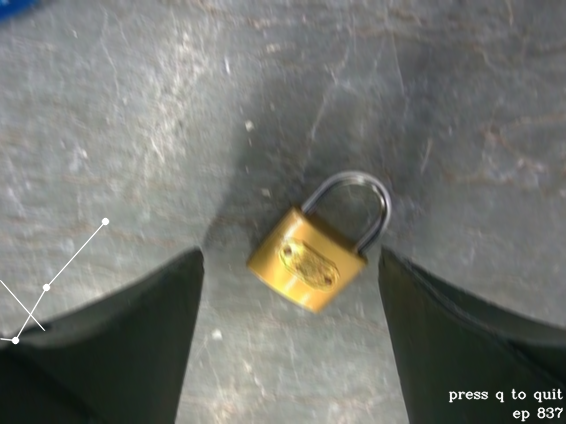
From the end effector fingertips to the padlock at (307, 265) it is 0.3 inches.
